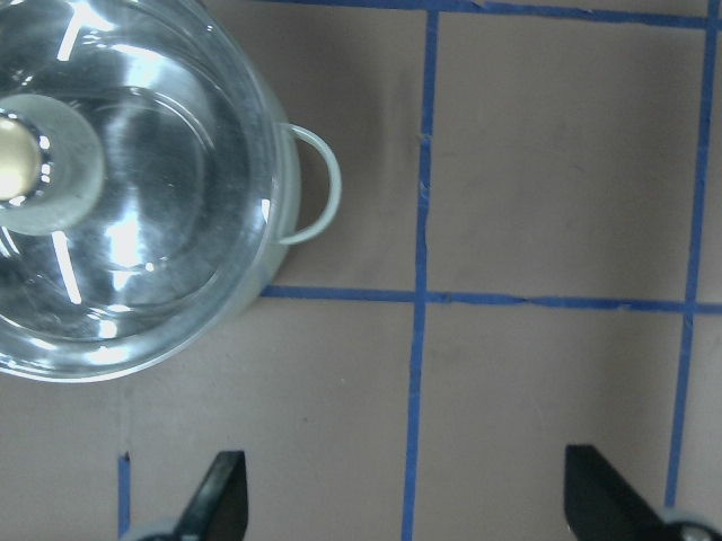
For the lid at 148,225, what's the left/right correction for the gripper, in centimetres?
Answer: Maybe 17.2 centimetres left.
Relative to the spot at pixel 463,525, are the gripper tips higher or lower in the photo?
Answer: The gripper tips are higher in the photo.
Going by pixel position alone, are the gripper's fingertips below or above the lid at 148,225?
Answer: The gripper's fingertips appear below the lid at 148,225 in the 2D image.
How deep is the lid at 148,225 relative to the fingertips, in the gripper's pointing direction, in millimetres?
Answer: Approximately 238 millimetres.
